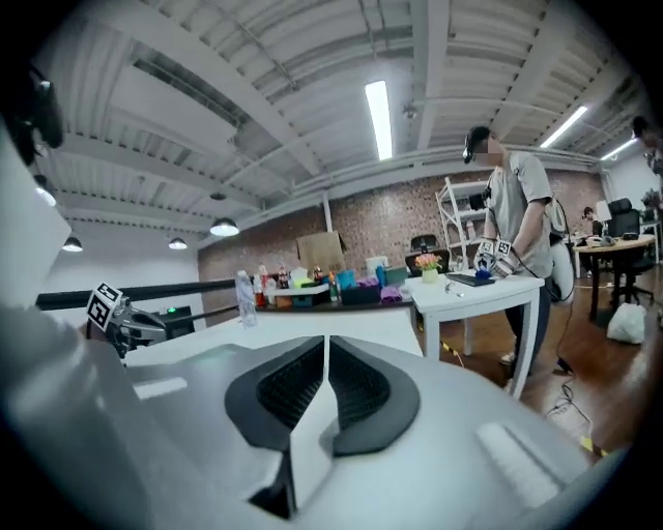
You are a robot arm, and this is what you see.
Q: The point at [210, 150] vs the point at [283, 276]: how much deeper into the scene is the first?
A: 0.47 meters
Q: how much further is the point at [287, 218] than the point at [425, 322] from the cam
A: 2.87 meters
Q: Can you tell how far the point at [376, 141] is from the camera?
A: 1.57 meters
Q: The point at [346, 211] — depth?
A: 2.94 meters
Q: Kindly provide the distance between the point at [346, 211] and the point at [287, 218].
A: 1.35 meters
